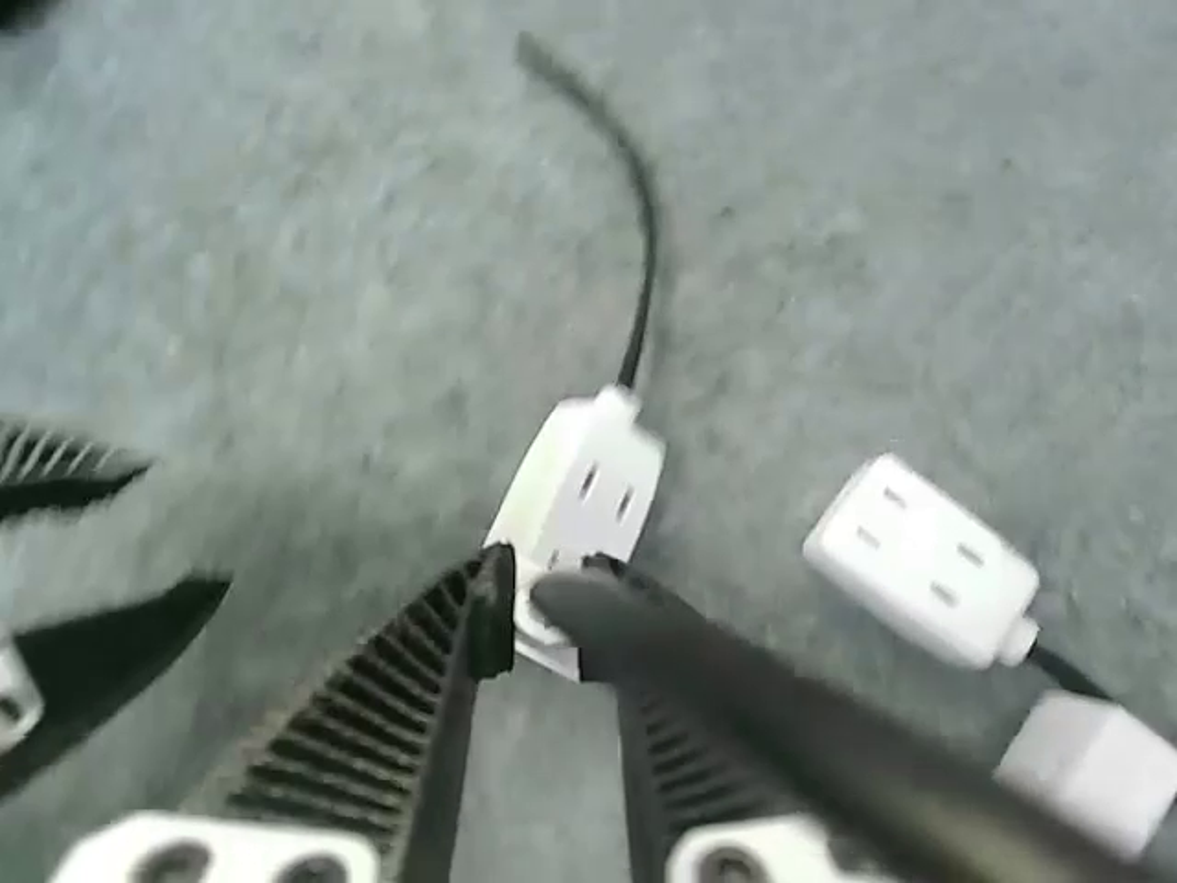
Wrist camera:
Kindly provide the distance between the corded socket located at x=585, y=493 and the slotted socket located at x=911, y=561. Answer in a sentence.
Going straight from the corded socket located at x=585, y=493 to the slotted socket located at x=911, y=561 covers 8.0 cm.
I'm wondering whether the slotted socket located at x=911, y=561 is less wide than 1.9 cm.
No.
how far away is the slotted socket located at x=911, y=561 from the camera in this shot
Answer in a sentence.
The range from the camera to the slotted socket located at x=911, y=561 is 19.9 cm.
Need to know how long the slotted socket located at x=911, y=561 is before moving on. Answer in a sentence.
Physically, the slotted socket located at x=911, y=561 is about 5.7 cm in length.
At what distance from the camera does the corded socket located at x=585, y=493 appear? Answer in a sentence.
In camera coordinates, the corded socket located at x=585, y=493 has a depth of 19.4 cm.
